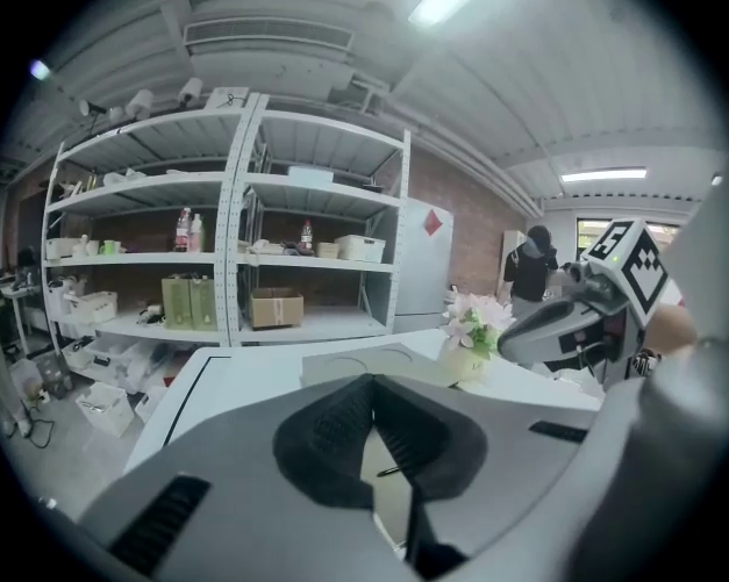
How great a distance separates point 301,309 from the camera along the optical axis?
0.975 meters

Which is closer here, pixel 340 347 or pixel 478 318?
pixel 478 318

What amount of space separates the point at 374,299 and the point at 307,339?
0.645m

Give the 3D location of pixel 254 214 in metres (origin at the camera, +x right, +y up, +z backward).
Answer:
(-0.874, 0.608, -1.195)

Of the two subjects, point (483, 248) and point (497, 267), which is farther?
point (497, 267)

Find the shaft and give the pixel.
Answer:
(391,471)

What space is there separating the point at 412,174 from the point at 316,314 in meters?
1.827

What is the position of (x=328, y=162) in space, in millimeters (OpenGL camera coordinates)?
(-306, 1091, -1273)

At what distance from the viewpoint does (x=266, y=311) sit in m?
0.862

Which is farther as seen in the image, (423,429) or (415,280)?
(415,280)

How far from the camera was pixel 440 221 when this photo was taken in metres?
1.243

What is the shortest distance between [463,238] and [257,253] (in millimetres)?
2448

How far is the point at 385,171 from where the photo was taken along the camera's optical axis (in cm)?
161.5

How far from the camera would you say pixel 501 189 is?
7.171ft

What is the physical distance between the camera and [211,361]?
1.013 feet

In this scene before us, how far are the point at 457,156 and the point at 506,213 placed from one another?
5.870 feet

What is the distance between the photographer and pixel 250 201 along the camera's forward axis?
3.801 ft

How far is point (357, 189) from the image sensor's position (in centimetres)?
91.5
